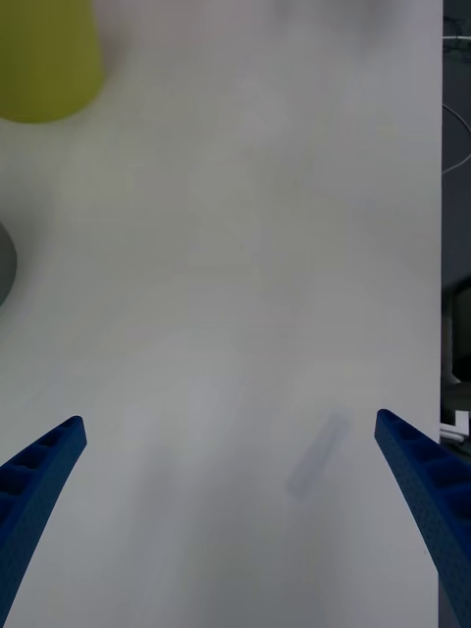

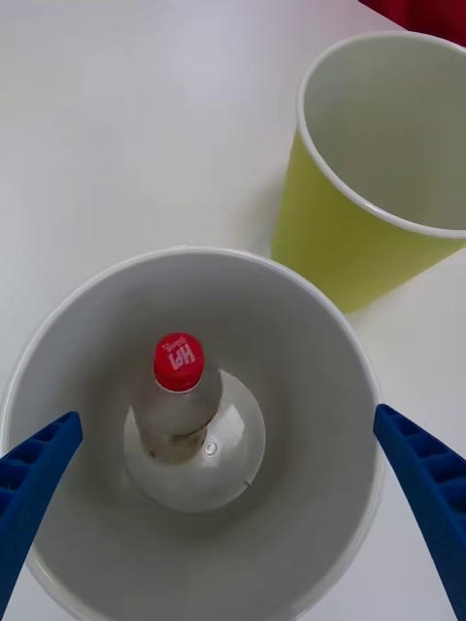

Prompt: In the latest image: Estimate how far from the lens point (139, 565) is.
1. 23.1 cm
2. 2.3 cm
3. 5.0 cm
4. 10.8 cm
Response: 1. 23.1 cm

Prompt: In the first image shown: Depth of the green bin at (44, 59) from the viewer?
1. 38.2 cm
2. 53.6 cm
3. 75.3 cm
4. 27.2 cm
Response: 1. 38.2 cm

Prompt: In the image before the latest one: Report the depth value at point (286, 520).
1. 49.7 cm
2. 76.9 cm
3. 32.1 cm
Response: 3. 32.1 cm

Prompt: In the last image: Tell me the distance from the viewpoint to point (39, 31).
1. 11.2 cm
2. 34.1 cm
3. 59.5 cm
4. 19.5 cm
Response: 3. 59.5 cm

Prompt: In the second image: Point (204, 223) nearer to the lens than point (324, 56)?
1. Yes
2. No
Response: 2. No

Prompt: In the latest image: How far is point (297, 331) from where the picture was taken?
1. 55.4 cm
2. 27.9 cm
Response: 2. 27.9 cm

